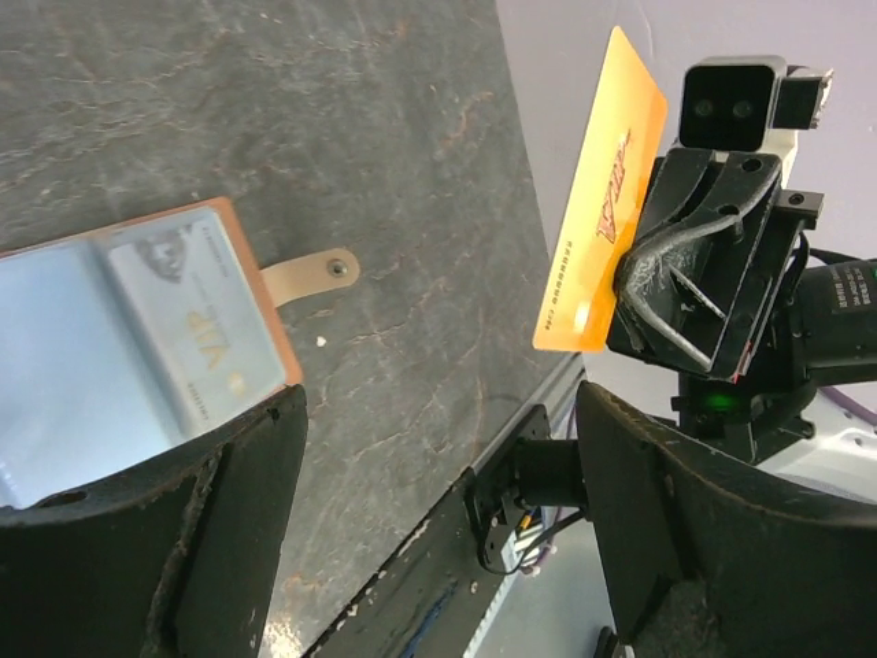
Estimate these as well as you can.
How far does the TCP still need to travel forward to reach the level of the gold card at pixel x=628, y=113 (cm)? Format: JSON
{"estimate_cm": 6.2}

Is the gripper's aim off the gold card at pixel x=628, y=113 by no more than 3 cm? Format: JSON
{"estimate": false}

